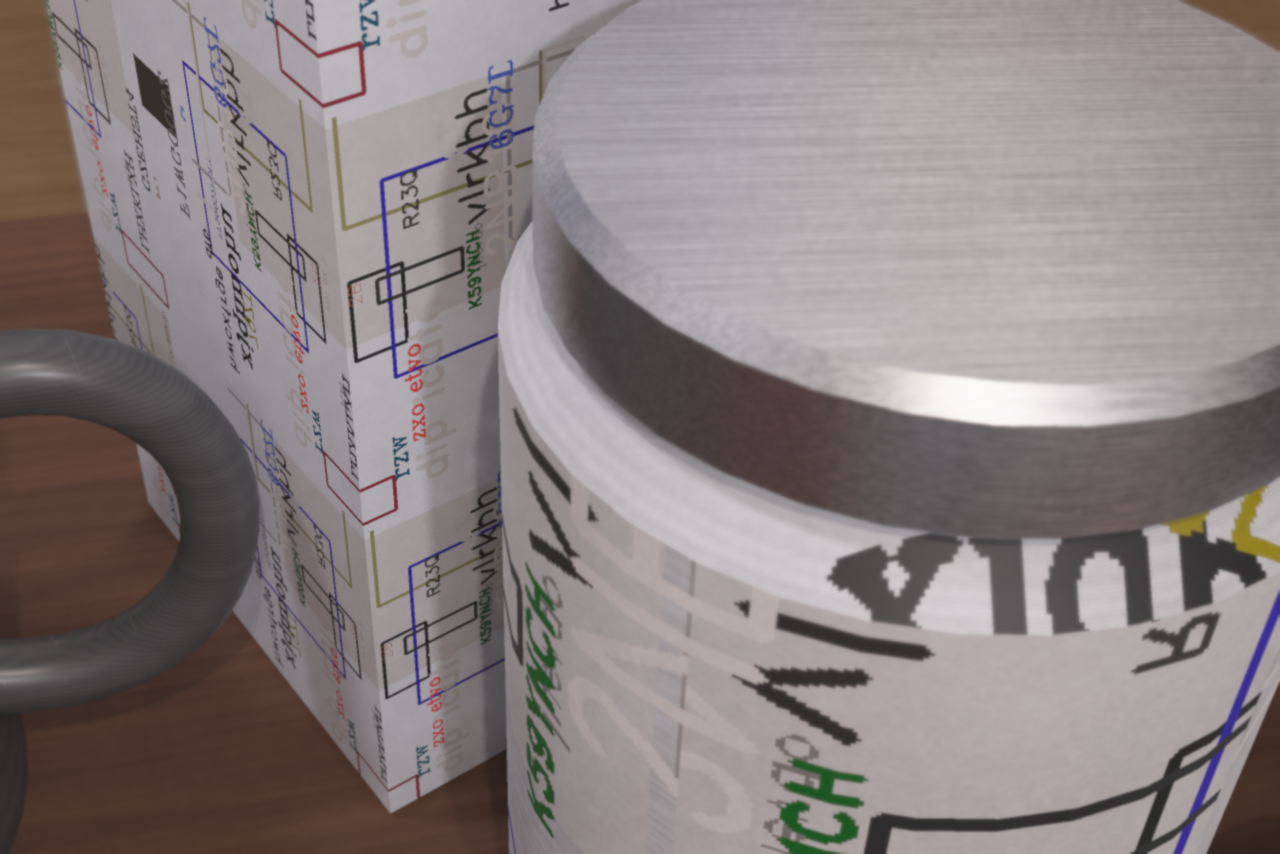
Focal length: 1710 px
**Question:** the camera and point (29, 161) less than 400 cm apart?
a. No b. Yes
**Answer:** b

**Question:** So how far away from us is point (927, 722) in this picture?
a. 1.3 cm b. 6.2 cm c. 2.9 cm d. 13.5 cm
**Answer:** d

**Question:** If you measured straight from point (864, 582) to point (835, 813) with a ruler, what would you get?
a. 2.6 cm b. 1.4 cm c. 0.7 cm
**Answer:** a

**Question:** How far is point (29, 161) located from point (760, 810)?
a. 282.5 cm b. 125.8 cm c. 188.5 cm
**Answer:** c

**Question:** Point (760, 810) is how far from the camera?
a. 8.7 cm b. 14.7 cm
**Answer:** b

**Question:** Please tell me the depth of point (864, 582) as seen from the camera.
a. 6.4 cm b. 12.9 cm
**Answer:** b

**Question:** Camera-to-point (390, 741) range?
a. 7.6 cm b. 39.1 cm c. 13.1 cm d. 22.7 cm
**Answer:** d

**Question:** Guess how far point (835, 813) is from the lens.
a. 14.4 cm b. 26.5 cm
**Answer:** a

